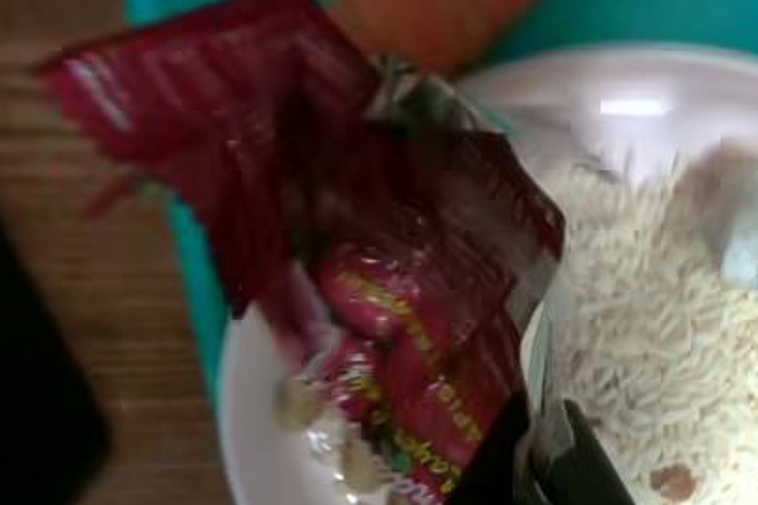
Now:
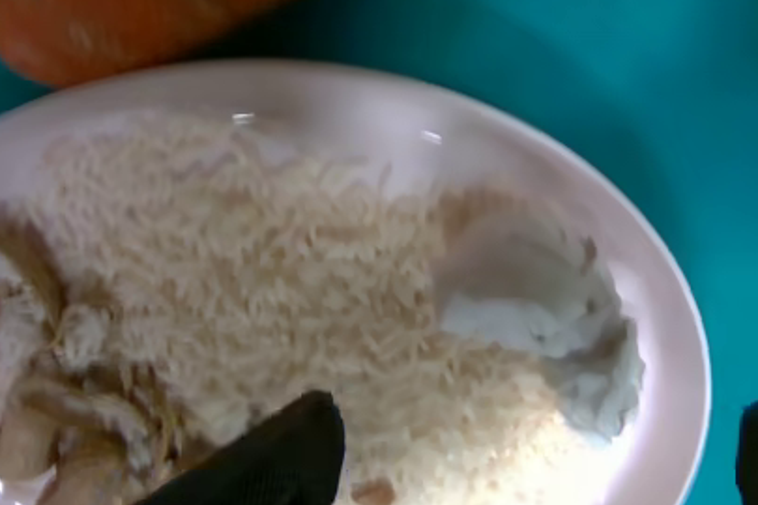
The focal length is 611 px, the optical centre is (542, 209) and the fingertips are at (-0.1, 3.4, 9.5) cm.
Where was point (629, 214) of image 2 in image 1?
out of view
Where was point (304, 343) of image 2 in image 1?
[586, 329]
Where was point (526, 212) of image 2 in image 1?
out of view
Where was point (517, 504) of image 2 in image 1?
out of view
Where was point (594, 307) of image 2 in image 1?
out of view
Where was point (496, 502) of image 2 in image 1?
out of view
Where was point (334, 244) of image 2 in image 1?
[595, 232]
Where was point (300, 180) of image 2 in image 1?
[557, 179]
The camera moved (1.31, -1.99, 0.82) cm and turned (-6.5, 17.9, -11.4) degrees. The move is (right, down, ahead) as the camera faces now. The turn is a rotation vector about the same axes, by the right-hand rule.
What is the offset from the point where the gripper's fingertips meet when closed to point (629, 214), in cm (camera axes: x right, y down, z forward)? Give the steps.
Same point in image 1: out of view, so can't triangulate
Estimated depth ≈ 12.1 cm
Right of the camera = (x - centre x) * depth / focal length = (629 - 542) * 12.1 / 611 = 1.7 cm
Down from the camera = (y - centre y) * depth / focal length = (214 - 209) * 12.1 / 611 = 0.1 cm
From the fingertips = (right, down, depth) - fingertips = (1.7, 0.1, 12.1) - (-0.1, 3.4, 9.5) = (1.8, -3.3, 2.6) cm
Would closing now pinch that exact spot? no
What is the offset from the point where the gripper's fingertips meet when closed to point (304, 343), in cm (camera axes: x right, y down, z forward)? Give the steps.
Same point in image 1: (586, 329)
Lens distortion: small
With the camera's turn undone = (586, 329) rotated by (6.5, -17.9, 11.4) degrees = (376, 248)
Disparity in y = 248 - 343 = -95 px
Pixels from centre = 248 - 209 = 39 px
Depth = (focal length * move down - pixels from centre * move ahead) / disparity = (611 * (-1.99) - 39 * 0.82) / (-95) = (-1215.89 - 31.98) / (-95) = -1247.87 / (-95) = 13.1 cm
Right of the camera = (x - centre x) * depth / focal length = (304 - 542) * 13.1 / 611 = -5.1 cm
Down from the camera = (y - centre y) * depth / focal length = (343 - 209) * 13.1 / 611 = 2.9 cm
From the fingertips = (right, down, depth) - fingertips = (-5.1, 2.9, 13.1) - (-0.1, 3.4, 9.5) = (-5.0, -0.5, 3.6) cm
Would closing now pinch that exact spot? no
